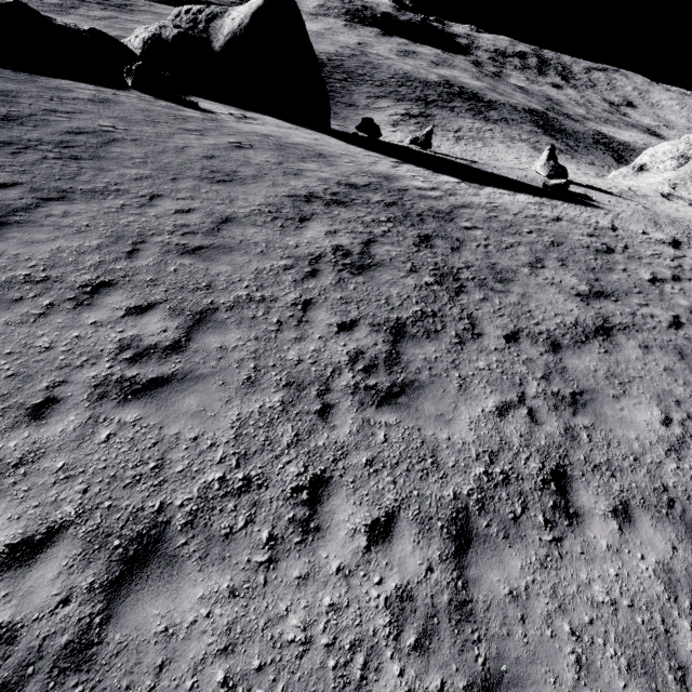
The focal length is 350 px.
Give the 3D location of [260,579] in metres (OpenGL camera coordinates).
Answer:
(-1.01, -2.74, -4.07)

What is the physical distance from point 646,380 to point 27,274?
45.0 feet

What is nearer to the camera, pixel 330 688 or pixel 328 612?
pixel 330 688

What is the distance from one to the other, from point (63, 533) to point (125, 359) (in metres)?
2.72

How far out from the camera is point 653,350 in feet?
30.6

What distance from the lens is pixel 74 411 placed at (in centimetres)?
505

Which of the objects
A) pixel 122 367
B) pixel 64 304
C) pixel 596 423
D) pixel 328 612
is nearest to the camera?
pixel 328 612

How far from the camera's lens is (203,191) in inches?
412

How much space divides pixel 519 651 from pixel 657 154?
50.6 m

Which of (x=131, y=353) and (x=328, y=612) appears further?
(x=131, y=353)

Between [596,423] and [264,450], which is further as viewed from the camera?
[596,423]

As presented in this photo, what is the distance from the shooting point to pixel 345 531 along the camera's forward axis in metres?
4.62

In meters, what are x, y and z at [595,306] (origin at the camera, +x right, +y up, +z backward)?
(7.49, 1.19, -10.40)

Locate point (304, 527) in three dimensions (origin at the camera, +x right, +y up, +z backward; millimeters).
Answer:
(-549, -2388, -4562)

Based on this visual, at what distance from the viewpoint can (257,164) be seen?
41.9 feet

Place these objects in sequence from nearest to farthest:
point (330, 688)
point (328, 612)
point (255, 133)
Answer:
point (330, 688) → point (328, 612) → point (255, 133)

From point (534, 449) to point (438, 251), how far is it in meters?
6.78

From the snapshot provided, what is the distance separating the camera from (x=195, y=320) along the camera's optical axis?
678cm

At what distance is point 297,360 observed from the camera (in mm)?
6602

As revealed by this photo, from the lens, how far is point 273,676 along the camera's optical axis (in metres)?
3.52

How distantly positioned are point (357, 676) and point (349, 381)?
4011mm

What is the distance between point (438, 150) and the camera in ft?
127

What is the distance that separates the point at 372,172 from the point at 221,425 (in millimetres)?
14138
